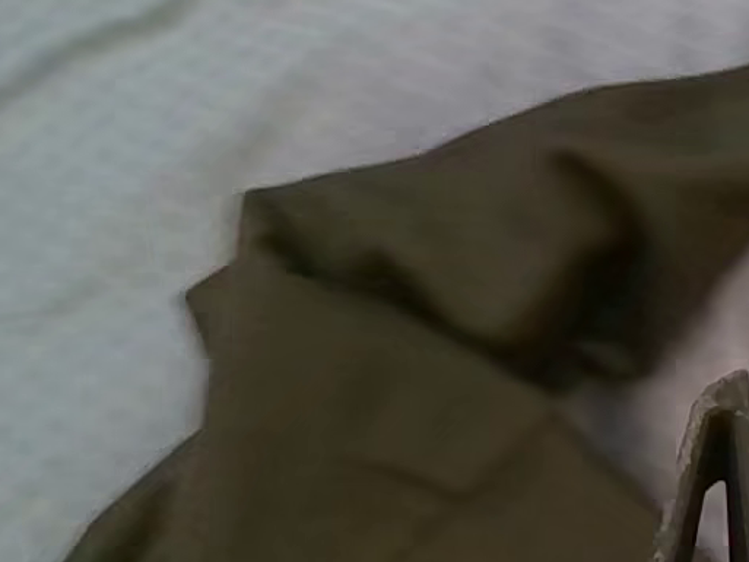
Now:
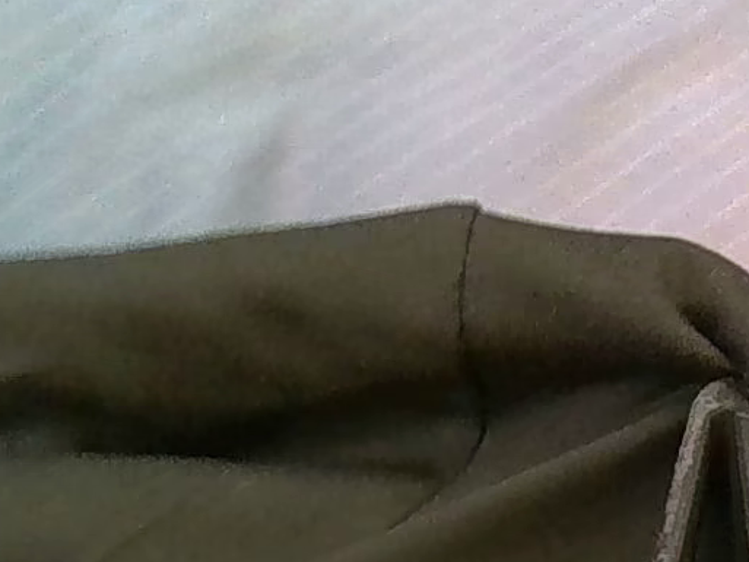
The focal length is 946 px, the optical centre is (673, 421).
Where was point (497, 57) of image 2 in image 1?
out of view
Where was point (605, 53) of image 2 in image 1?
out of view
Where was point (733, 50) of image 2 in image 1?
out of view
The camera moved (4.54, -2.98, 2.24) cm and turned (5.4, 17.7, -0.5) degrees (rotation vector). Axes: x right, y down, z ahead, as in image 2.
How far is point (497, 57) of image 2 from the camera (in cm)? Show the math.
Same point in image 1: out of view, so can't triangulate
Depth by eye ≈ 20.7 cm
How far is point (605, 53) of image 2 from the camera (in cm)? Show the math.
Same point in image 1: out of view, so can't triangulate
Depth by eye ≈ 21.4 cm
